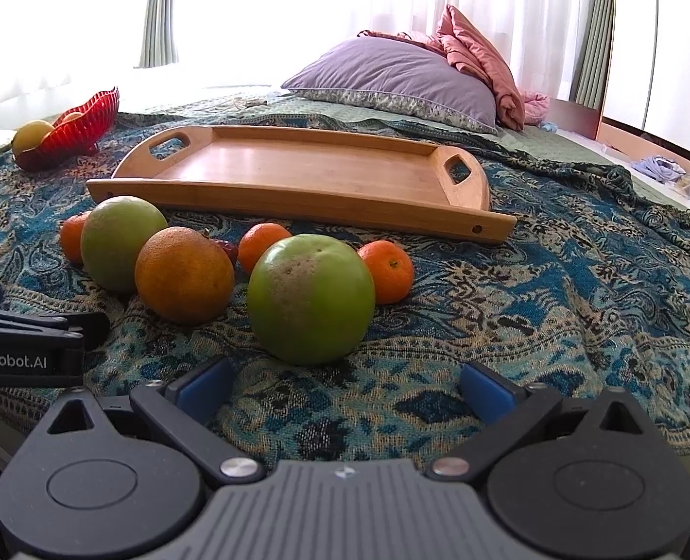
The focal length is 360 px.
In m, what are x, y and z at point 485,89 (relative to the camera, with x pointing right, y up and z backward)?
(0.413, 0.561, -0.906)

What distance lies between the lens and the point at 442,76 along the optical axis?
89.3 cm

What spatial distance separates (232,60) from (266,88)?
15.97 inches

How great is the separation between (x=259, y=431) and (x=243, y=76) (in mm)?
1901

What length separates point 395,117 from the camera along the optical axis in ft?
2.870

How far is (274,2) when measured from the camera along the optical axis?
1356mm

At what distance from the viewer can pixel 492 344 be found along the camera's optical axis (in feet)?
0.562

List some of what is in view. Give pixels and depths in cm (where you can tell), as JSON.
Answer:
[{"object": "empty wooden tray", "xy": [302, 170], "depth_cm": 36.2}, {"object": "green fruit", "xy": [311, 299], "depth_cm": 13.6}, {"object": "purple pillow", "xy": [394, 85], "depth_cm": 91.7}, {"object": "mandarin", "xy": [387, 272], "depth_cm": 18.9}, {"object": "red glass bowl", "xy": [76, 129]}]

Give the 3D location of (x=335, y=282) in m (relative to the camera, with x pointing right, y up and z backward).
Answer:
(-0.004, -0.001, -0.140)

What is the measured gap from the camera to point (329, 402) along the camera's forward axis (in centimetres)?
13.6

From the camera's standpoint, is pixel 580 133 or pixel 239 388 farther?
pixel 580 133

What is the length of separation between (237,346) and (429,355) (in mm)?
88

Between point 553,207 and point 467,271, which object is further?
point 553,207

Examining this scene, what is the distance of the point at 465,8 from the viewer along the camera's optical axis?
1.293m

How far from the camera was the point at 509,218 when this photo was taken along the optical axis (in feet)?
0.849

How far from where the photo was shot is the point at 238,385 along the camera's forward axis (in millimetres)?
141

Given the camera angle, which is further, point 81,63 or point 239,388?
point 81,63

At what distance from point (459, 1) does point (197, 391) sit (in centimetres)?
187.4
